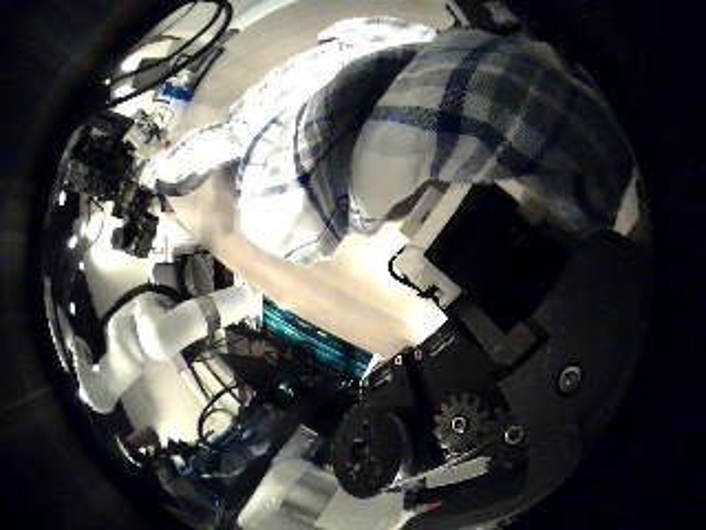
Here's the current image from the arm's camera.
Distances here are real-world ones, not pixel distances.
Please determine how far apart point [237, 241] and point [343, 365] are. Use a full sentence.
The distance from point [237, 241] to point [343, 365] is 0.373 m.
In this image, which is closer: point [336, 350] or point [389, 350]? Use a full sentence.
The nearer to the camera, of point [336, 350] and point [389, 350], is point [389, 350].
what is distance of point [343, 365] to the camera
Use a full sentence.
The scene depth at point [343, 365] is 0.365 m.
How far back from the lens is point [279, 314]? Use a full sentence.
Measured from the camera, point [279, 314] is 0.413 m away.
